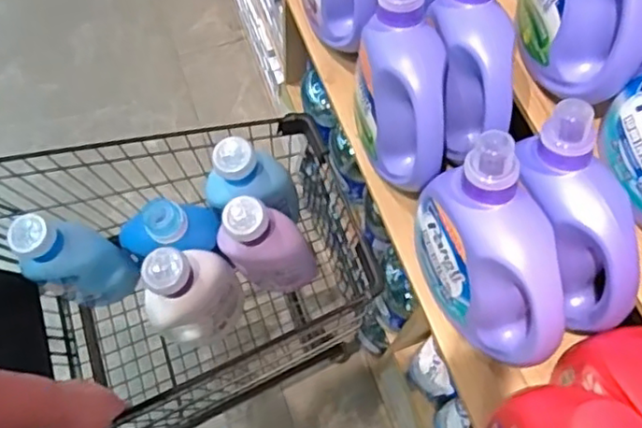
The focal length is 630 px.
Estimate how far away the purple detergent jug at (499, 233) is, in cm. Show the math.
Endpoints: (451, 168), (538, 364)
Real size ≈ 24.4 cm
Apparent size = √((538 − 451)² + (364 − 168)²) = 214 px
Distance = focal length × real size / apparent size = 630 × 24.4 / 214 = 71.8 cm
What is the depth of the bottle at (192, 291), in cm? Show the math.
Endpoints: (142, 295), (243, 295)
Real size ≈ 15.6 cm
Apparent size = 243 − 142 = 101 px
Distance = focal length × real size / apparent size = 630 × 15.6 / 101 = 97.3 cm
